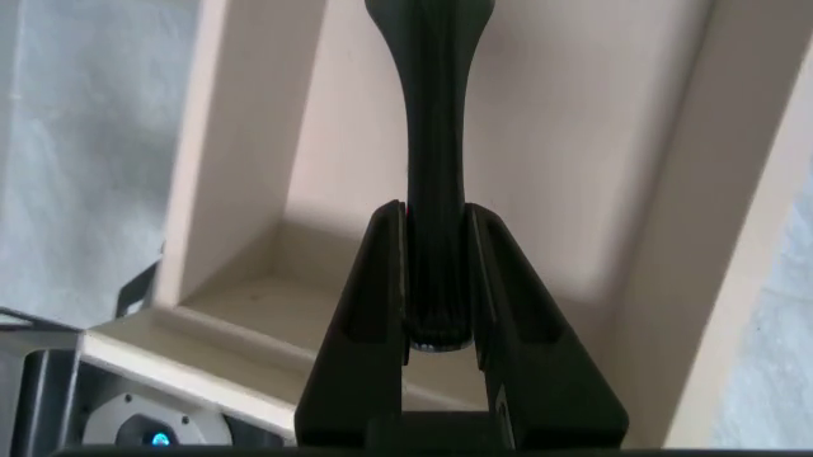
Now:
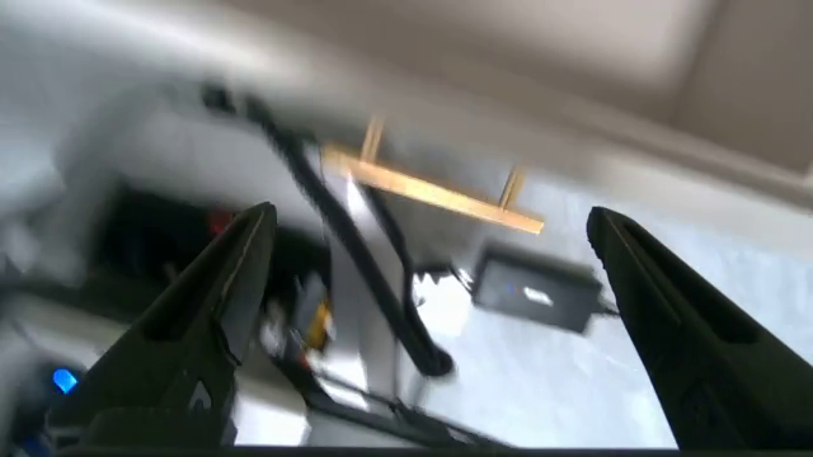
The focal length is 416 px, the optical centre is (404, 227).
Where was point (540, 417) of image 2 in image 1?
out of view
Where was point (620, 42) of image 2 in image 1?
[556, 267]
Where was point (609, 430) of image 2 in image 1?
out of view
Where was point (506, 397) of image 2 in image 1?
out of view
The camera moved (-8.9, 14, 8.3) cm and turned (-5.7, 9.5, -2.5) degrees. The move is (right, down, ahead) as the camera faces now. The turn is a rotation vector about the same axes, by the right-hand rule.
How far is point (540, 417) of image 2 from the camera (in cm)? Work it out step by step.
In image 1: out of view, so can't triangulate
Depth by eye ≈ 82.3 cm
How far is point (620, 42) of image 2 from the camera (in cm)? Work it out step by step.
In image 1: (556, 267)
Lens distortion: small
With the camera's turn undone = (556, 267) rotated by (5.7, -9.5, 2.5) degrees = (480, 229)
Disparity in y = 229 − 42 = 187 px
Pixels from centre = 229 − 227 = 2 px
Depth = (focal length × move down − pixels from centre × move ahead) / disparity = (416 × 14 − 2 × 8.3) / 187 = (5824 − 16.6) / 187 = 5807.4 / 187 = 31.1 cm
